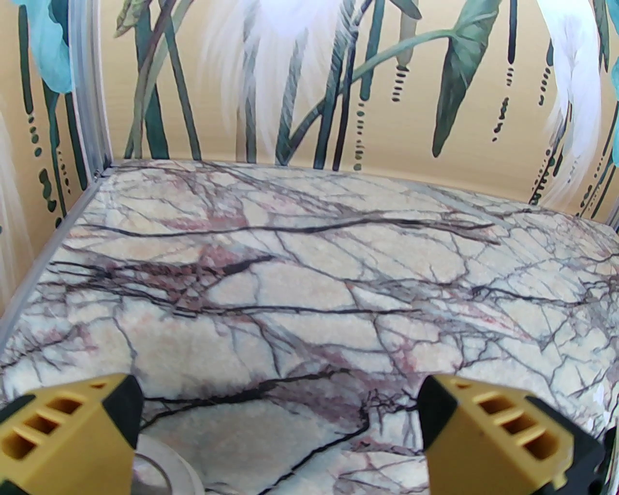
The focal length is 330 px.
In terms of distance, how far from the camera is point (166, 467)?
0.122 m

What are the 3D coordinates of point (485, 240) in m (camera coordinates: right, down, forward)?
(0.258, 0.003, 0.347)

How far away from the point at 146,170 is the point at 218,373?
0.298 metres

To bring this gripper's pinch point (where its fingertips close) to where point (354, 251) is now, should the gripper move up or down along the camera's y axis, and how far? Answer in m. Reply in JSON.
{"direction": "up", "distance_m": 0.033}

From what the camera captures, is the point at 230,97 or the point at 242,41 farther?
the point at 230,97

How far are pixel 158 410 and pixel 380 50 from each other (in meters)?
0.445

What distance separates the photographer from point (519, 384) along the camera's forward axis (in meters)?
0.195

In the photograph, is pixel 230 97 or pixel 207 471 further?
pixel 230 97

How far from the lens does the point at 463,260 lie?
313 millimetres

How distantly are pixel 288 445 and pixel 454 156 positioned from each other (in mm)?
458

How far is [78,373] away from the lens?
18.1 centimetres

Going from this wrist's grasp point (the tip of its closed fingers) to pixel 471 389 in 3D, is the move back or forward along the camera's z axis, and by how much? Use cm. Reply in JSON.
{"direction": "back", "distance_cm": 2.1}

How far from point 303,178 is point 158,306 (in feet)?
0.809

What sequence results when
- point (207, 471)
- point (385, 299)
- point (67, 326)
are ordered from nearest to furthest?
point (207, 471) → point (67, 326) → point (385, 299)

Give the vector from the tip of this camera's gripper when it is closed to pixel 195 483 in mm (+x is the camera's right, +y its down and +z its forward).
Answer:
(-40, 83, 34)

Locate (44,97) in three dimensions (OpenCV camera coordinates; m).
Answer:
(-0.298, -0.176, 0.286)

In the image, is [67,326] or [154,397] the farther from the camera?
[67,326]

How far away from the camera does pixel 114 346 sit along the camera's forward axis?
0.206m

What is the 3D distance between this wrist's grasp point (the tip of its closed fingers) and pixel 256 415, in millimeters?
113

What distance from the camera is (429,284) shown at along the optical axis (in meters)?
0.283

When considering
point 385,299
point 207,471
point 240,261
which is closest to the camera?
point 207,471

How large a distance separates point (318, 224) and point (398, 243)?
0.288 ft

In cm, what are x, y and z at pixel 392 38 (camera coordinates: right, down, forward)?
(14.4, -25.7, 33.6)

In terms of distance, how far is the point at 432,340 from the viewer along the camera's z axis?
0.767 ft

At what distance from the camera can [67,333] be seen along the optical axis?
205 millimetres

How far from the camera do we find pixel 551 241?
14.33 inches

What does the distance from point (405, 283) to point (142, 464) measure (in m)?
0.258
